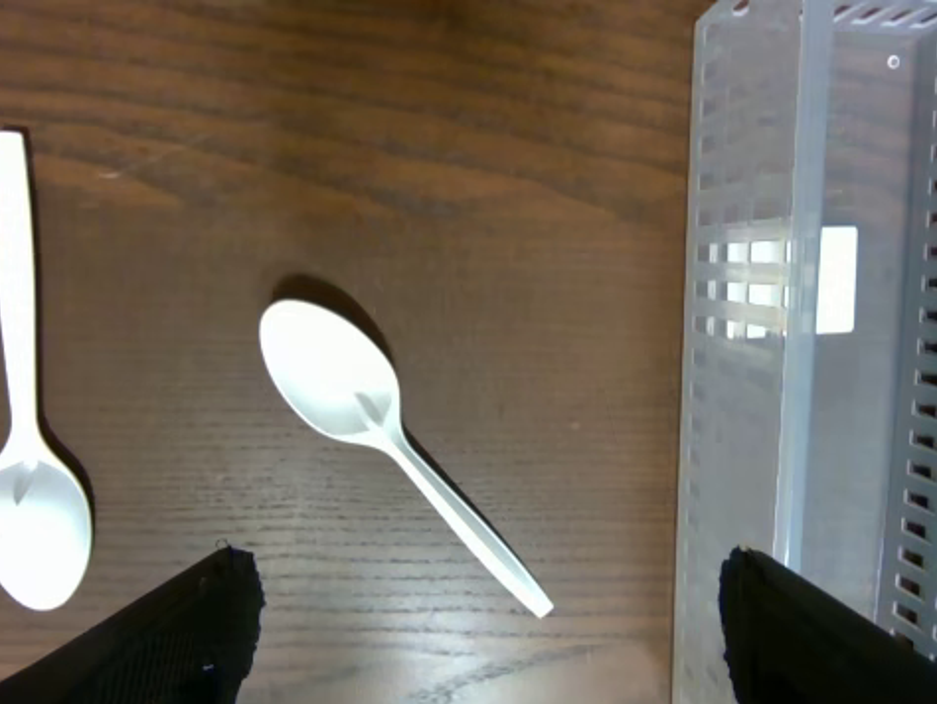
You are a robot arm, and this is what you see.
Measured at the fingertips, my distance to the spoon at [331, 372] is 154mm.
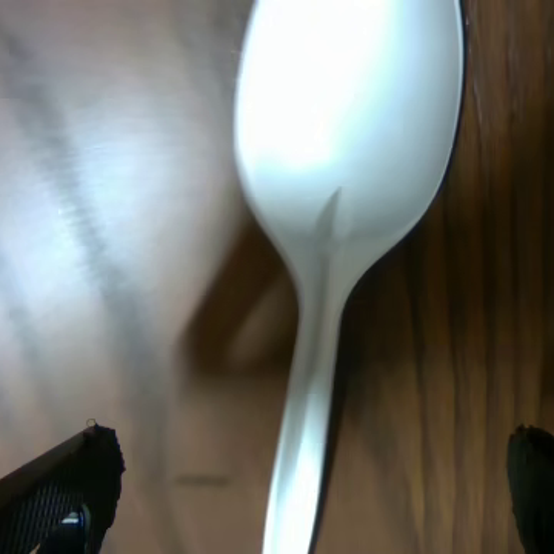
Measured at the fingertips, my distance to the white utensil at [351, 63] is 71mm.
